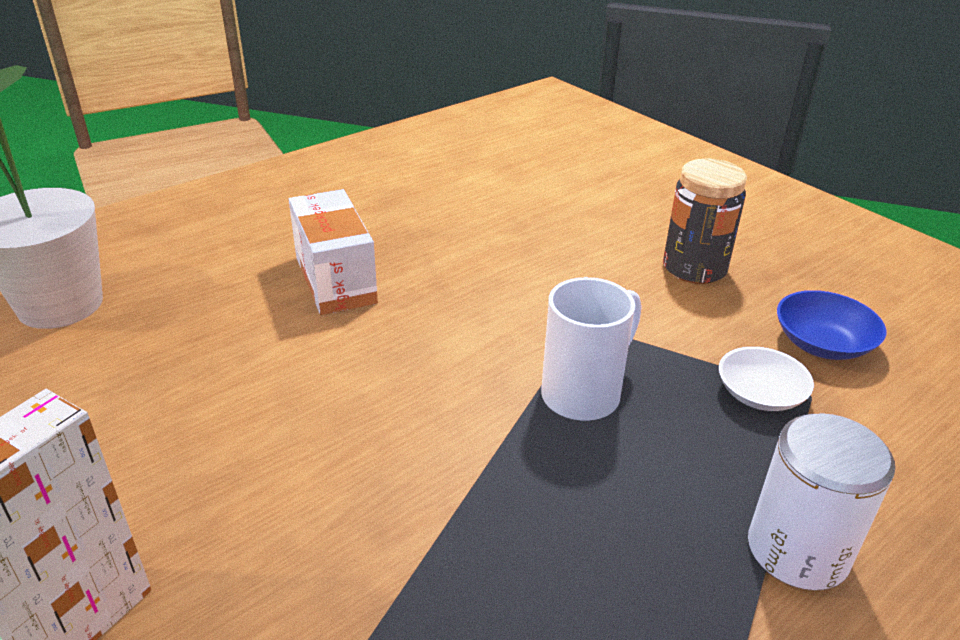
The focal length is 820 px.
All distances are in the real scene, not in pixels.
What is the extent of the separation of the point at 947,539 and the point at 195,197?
0.89 m

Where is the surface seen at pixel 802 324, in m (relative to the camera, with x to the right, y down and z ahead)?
(0.331, 0.005, 0.844)

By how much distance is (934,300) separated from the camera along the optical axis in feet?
2.93

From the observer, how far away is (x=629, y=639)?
0.56 metres

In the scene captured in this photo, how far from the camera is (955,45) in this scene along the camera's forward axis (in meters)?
2.44

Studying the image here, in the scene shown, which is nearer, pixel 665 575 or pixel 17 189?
pixel 665 575

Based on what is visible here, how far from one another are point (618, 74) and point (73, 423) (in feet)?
4.70

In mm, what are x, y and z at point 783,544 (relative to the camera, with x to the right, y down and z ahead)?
(212, 157, 574)

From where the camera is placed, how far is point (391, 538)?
2.044 feet

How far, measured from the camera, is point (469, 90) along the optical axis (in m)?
2.98

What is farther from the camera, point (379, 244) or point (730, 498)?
point (379, 244)

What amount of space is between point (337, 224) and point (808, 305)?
1.621 ft

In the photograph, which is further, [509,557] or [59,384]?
[59,384]

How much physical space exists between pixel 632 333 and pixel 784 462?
23.7cm

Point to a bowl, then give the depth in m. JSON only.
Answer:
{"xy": [765, 378], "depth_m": 0.772}

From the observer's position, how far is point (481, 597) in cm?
58.0

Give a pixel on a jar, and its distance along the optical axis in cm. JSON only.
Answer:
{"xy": [704, 220], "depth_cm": 85.7}

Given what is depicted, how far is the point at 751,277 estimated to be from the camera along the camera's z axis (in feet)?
3.02

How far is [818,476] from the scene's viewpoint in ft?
1.74
